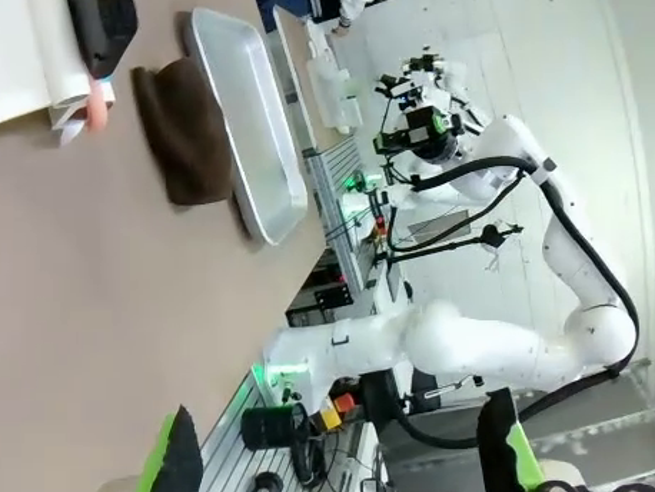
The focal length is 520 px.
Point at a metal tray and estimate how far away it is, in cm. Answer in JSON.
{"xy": [228, 46], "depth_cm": 80.6}
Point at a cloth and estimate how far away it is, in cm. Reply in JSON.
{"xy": [176, 103], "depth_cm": 53.9}
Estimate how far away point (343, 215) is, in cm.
203.9
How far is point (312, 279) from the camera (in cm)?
227.4
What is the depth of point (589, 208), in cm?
331.3
